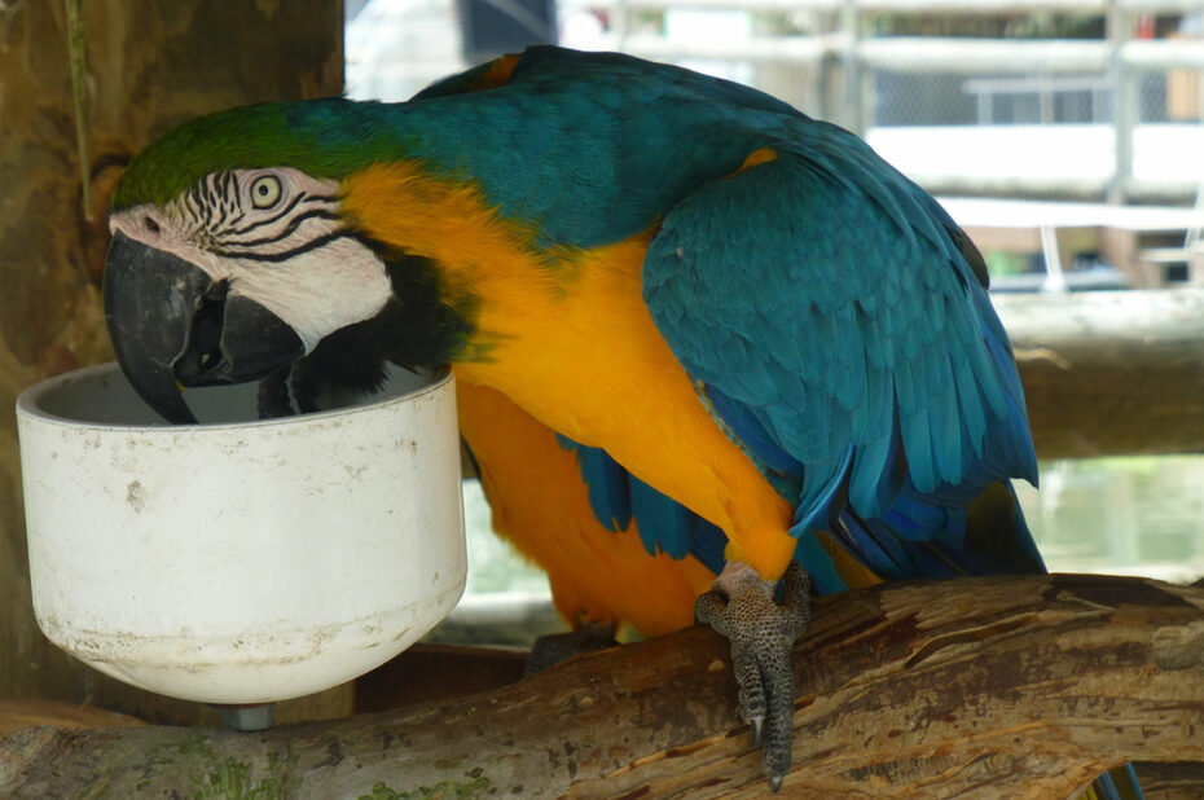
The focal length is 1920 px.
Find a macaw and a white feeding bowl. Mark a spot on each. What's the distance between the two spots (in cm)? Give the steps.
Macaw: pixel (609, 332), depth ≈ 78.0 cm
White feeding bowl: pixel (238, 535), depth ≈ 68.5 cm
Difference across the image ≈ 15.3 cm
Depth difference = 78.0 - 68.5 = 9.5 cm
Total distance = sqrt(difference across the image^2 + depth difference^2) = sqrt(15.3^2 + 9.5^2) = 18.0 cm
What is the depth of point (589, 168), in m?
0.770
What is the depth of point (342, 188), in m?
0.729
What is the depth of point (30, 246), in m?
0.878
